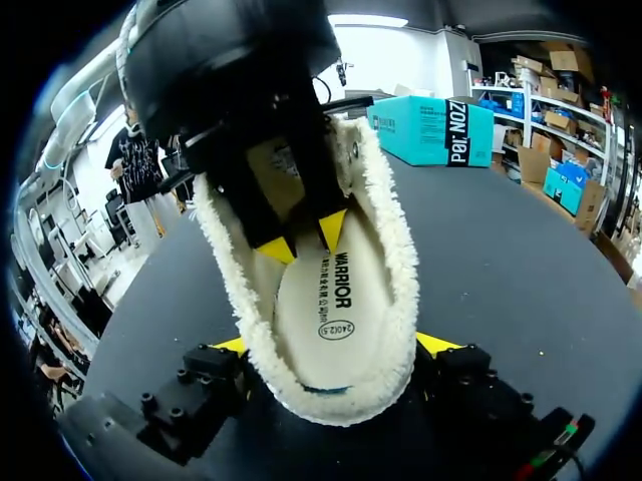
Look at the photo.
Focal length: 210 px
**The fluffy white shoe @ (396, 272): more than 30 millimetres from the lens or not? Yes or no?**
Yes.

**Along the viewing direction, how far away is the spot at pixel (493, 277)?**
Roughly 133 millimetres.

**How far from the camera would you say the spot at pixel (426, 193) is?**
Roughly 263 millimetres.

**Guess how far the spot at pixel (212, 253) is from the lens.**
Roughly 209 millimetres.

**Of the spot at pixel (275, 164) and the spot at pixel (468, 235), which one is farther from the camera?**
The spot at pixel (468, 235).

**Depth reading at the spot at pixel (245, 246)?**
Roughly 119 millimetres.

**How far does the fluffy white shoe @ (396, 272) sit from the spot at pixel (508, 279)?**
Roughly 127 millimetres.

